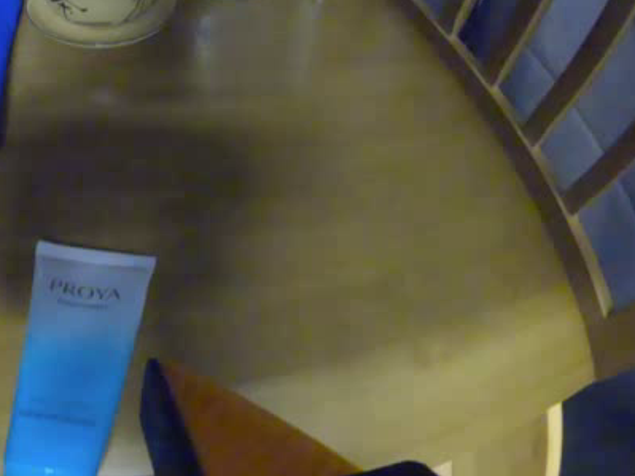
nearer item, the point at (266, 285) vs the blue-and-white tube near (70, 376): The blue-and-white tube near (70, 376).
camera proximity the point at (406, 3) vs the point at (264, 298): The point at (264, 298).
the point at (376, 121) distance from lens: 28 centimetres.
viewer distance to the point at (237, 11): 30 centimetres.
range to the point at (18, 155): 21 centimetres.
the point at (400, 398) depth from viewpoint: 21 centimetres.
